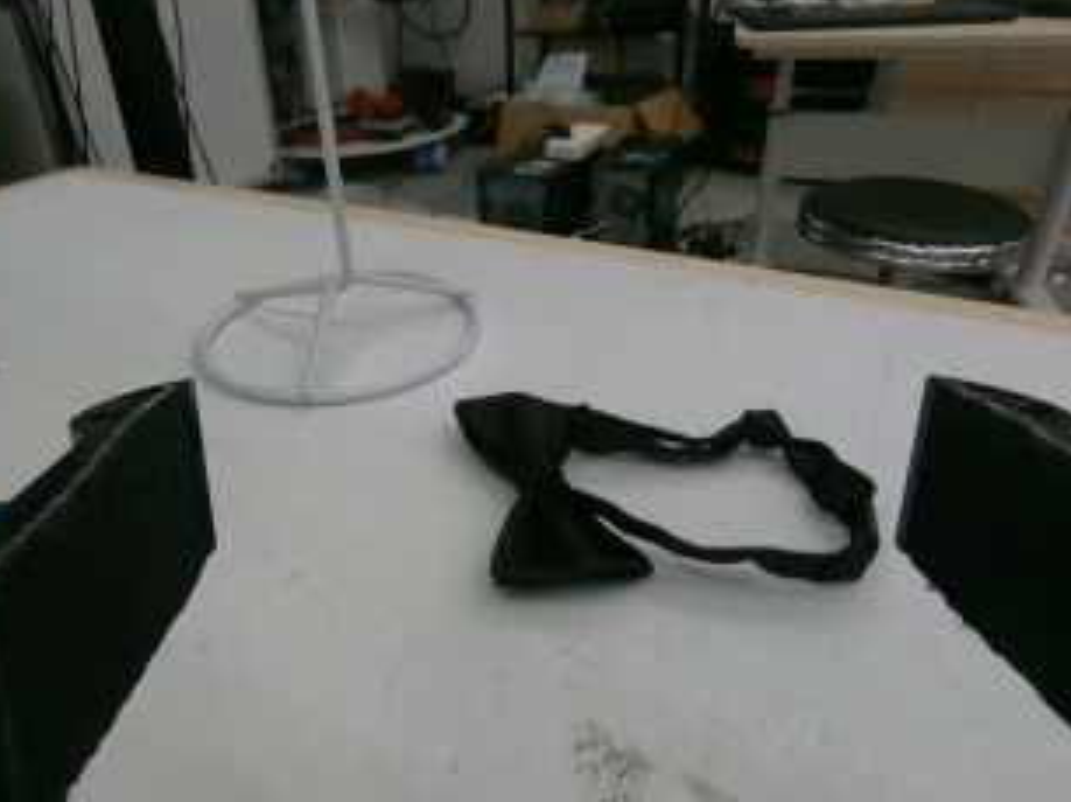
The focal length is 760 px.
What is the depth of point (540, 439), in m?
0.268
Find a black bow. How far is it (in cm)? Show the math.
Location: (558, 548)
Edges: (521, 490), (871, 482)
Span in pixels = √((871 − 521)² + (490 − 482)²) = 350 px
True span ≈ 10.8 cm
Distance from the camera = focal length × true span ÷ span in pixels = 760 × 10.8 ÷ 350 = 23.5 cm
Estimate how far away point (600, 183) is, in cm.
176.0
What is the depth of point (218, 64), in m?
2.381
